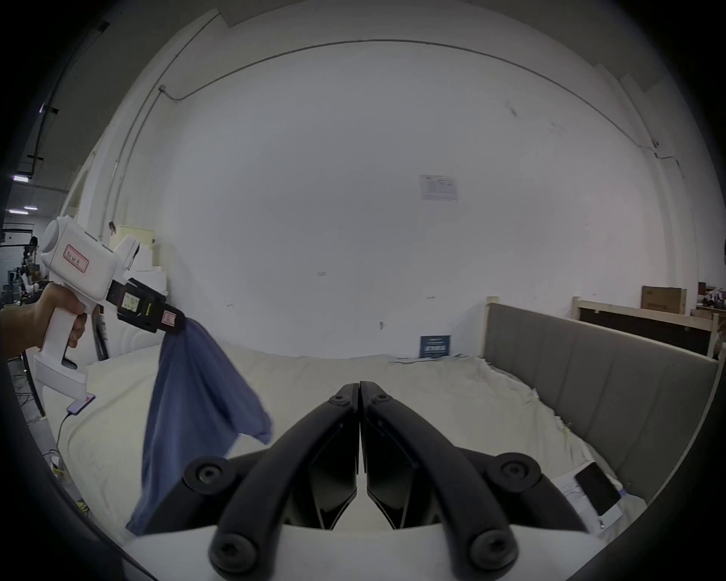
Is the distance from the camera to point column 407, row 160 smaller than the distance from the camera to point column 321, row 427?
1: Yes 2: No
2: No
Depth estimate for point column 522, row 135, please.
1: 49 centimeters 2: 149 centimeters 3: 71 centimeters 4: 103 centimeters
4: 103 centimeters
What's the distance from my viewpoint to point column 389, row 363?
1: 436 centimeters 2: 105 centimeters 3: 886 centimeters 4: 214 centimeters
2: 105 centimeters
